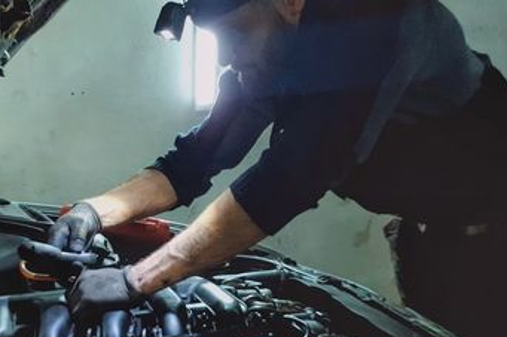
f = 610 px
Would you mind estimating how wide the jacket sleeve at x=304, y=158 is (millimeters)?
148
